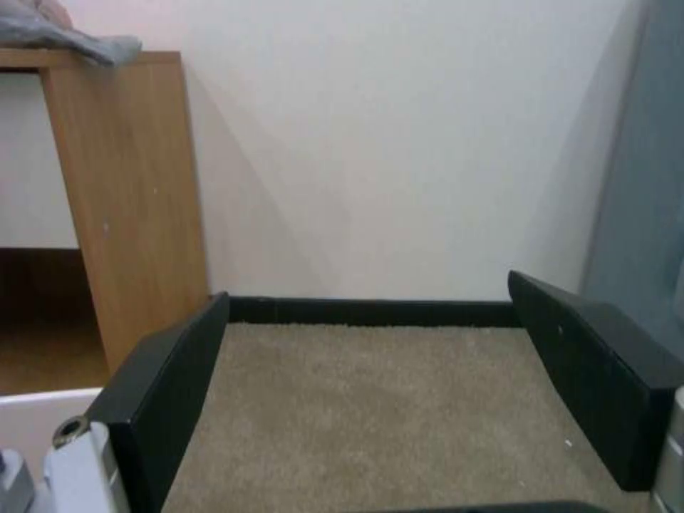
1. how far away is the spot at pixel <85, 107> from the camera in this shot
I need it in mm.
400mm
2. Checking: how far is the spot at pixel <532, 129> from my camera right now? I need it in mm.
699mm
3. Find the real distance, not the image one, between the spot at pixel <532, 129> and the spot at pixel <461, 278>. I need it in mm.
278mm
4. Can you tell how much farther the camera is from the spot at pixel <461, 278> than from the spot at pixel <144, 431>? I need it in mm.
725mm
5. Tell me if the spot at pixel <73, 409> is nearer to the camera than 400mm.
Yes
6. What is the distance between the camera and the spot at pixel <84, 45>? I need it in mm.
374mm
7. What depth does the camera see the spot at pixel <144, 360> at? I need it in mm.
89mm
